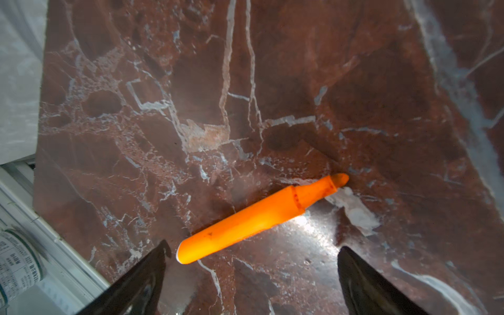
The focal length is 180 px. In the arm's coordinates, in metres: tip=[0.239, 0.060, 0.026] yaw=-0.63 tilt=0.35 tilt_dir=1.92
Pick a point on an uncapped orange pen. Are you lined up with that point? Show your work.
Uncapped orange pen: pixel (261, 215)
Going straight down, the gripper lands at: (259, 231)
Offset right in the image ≈ 0.004 m
Offset up in the image ≈ 0.018 m
Image right, in the arm's axes = (cos(yaw), sin(yaw)) = (cos(-0.63), sin(-0.63)) = (0.808, -0.589)
Image up, in the arm's axes = (-sin(yaw), cos(yaw)) = (0.589, 0.808)
Move = offset right * image right + offset up * image up = 0.004 * (0.808, -0.589) + 0.018 * (0.589, 0.808) = (0.014, 0.012) m
New position = tip + move = (0.239, 0.060) + (0.014, 0.012) = (0.253, 0.072) m
Length of the move = sqrt(0.014^2 + 0.012^2) = 0.018 m
Lined up (within 0.02 m)? 0.018 < 0.02, so yes
